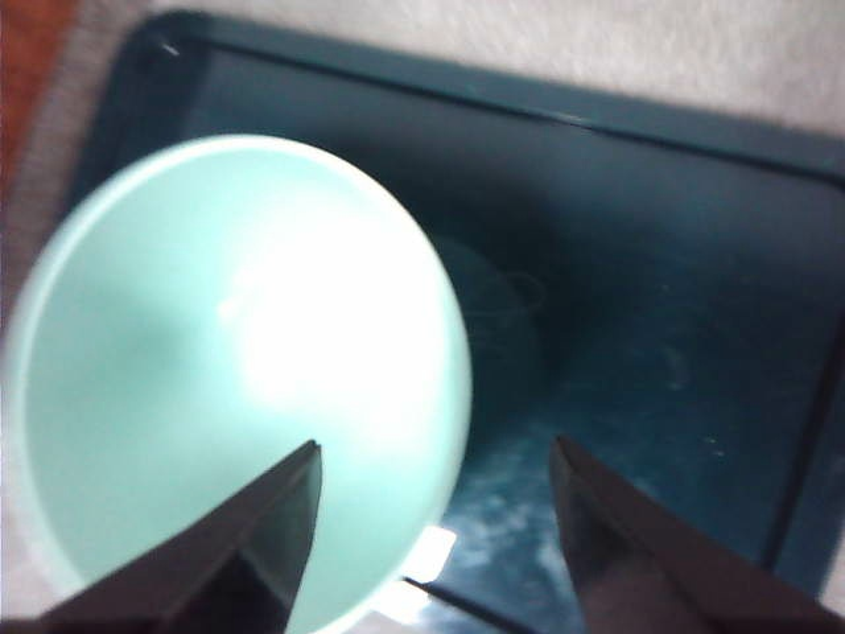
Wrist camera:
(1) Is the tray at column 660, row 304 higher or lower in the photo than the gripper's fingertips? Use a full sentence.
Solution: The tray at column 660, row 304 is higher in the photo.
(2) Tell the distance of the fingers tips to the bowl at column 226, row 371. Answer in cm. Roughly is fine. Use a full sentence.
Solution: From the end effector fingertips to the bowl at column 226, row 371 it is 10 cm.
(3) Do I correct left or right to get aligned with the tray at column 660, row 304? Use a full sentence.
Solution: To line up with the tray at column 660, row 304, the gripper must shift right.
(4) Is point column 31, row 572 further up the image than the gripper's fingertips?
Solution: No.
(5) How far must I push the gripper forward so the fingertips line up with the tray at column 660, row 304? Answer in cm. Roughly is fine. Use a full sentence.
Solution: Along the gripper's pointing direction, the tray at column 660, row 304 lies ahead of the fingertips by 5 cm.
